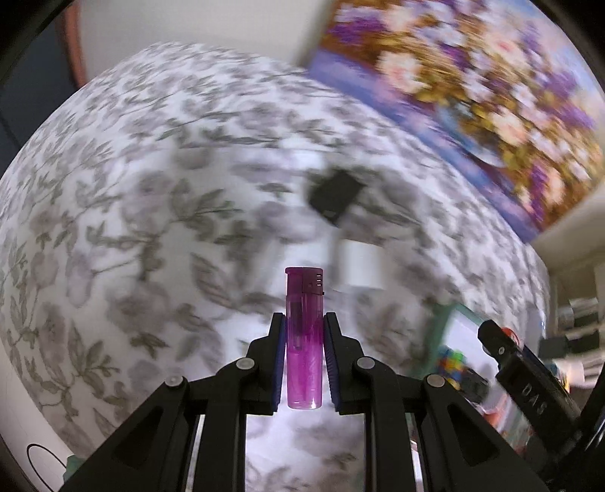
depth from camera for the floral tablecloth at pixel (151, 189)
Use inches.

8.0 in

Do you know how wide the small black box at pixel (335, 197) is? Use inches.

1.4 in

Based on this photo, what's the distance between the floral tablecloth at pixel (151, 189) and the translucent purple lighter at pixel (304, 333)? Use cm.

21.5 cm

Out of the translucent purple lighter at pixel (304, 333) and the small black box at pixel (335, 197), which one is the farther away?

The small black box

